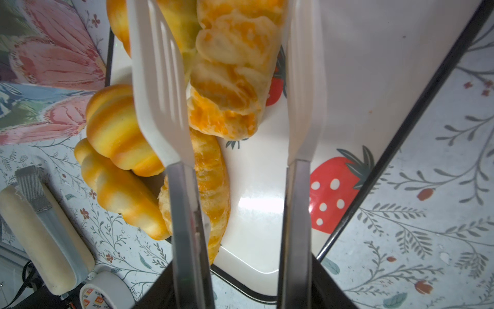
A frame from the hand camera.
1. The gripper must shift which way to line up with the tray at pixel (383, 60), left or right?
right
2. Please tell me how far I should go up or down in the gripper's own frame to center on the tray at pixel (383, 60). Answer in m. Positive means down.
-0.086
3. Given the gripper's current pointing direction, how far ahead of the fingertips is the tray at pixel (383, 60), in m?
0.073
